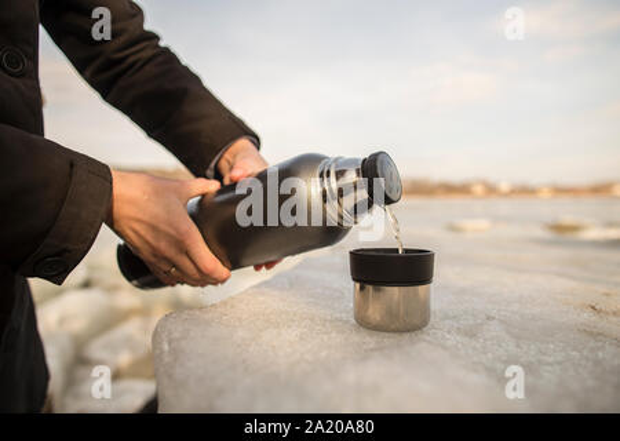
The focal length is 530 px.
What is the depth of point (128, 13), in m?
0.67
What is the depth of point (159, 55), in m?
0.70
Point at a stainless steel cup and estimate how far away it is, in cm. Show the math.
Pixel: (391, 288)
Edges: (375, 248), (408, 330)
Size in pixels = sqrt((408 - 375)**2 + (330 - 248)**2) = 88 px
Physical size ~ 7.7 cm
Depth = focal length * physical size / size in pixels = 530 * 7.7 / 88 = 46.4 cm
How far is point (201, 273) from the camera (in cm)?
55.2
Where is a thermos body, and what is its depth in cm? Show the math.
Pixel: (274, 234)
Edges: (120, 268), (396, 171)
Size in pixels = sqrt((396 - 120)**2 + (268 - 171)**2) = 293 px
Physical size ~ 29.5 cm
Depth = focal length * physical size / size in pixels = 530 * 29.5 / 293 = 53.4 cm
